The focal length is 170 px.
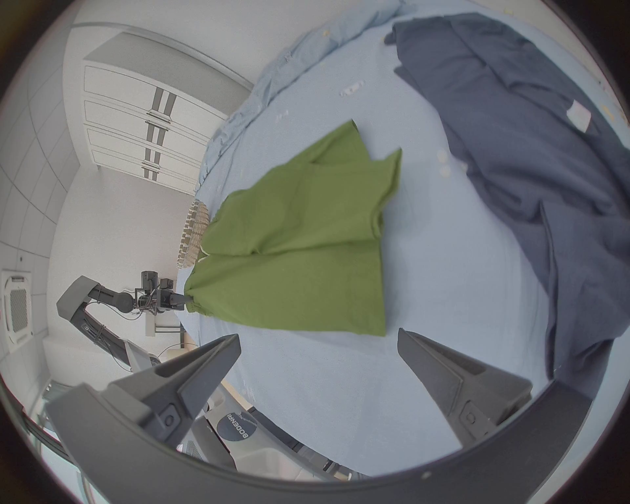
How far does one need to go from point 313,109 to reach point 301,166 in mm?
195

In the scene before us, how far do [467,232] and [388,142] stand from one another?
5.20 inches

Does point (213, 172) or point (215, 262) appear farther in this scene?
point (213, 172)

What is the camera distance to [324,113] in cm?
26.0

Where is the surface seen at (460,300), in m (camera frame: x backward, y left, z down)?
(-0.099, -0.109, 0.035)

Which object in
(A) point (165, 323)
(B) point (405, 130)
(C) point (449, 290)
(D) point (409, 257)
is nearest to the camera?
(C) point (449, 290)

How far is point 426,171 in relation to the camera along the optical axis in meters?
0.13

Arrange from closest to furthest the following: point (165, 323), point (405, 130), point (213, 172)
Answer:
1. point (405, 130)
2. point (213, 172)
3. point (165, 323)

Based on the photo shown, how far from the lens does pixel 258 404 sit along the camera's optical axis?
0.713 feet

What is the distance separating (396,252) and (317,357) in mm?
139

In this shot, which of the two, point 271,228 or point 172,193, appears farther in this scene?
point 172,193

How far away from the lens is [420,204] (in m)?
0.13

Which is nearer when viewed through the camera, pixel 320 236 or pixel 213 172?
pixel 320 236

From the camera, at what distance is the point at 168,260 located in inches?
96.60

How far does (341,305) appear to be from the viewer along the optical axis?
15.0 centimetres

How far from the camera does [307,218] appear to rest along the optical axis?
207mm

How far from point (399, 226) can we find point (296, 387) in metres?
0.22

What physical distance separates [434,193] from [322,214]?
11.6 centimetres

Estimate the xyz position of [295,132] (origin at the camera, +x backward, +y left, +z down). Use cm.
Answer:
(-30.9, 3.8, -25.1)

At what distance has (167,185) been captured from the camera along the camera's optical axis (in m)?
1.74

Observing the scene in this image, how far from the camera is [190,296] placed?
396 millimetres

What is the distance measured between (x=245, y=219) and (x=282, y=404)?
289 millimetres

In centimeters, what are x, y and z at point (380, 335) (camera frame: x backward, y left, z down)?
(-12.8, -5.5, 6.9)
